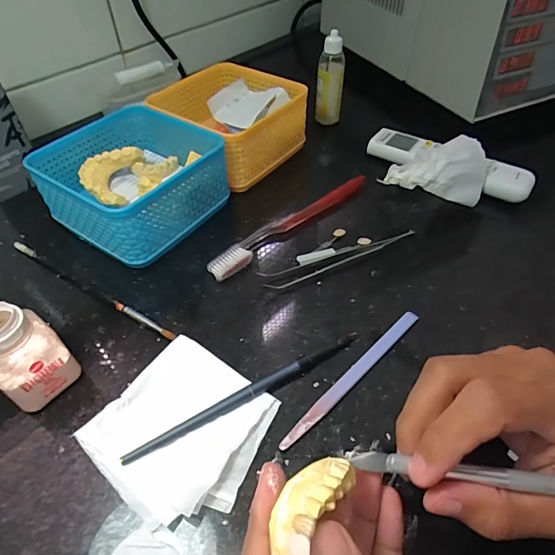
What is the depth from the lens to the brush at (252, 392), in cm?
26.0
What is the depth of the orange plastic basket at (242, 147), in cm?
43.5
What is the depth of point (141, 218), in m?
0.339
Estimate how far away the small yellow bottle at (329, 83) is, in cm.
50.4
